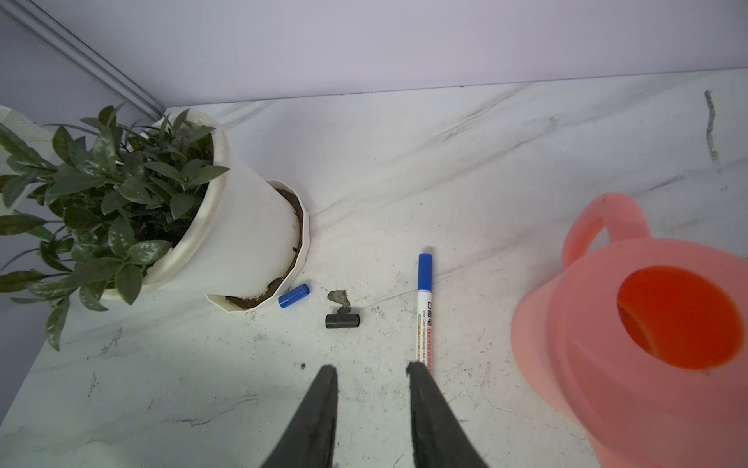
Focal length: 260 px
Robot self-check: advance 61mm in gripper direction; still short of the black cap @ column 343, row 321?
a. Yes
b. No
a
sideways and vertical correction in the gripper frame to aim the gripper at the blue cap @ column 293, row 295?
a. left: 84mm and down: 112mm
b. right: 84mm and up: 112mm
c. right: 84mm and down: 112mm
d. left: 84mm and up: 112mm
a
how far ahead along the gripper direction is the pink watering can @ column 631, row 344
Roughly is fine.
16mm
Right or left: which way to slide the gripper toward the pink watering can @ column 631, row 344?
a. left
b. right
b
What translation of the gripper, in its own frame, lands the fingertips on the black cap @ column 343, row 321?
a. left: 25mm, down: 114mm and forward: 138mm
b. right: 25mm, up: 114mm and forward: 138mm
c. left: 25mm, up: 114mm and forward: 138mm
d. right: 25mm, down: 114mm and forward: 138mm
a
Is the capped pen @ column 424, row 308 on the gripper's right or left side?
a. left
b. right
b
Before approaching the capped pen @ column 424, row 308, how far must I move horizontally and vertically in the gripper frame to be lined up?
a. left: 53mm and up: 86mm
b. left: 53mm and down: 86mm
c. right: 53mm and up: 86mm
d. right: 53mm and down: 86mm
d
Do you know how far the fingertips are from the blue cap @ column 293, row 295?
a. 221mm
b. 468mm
a
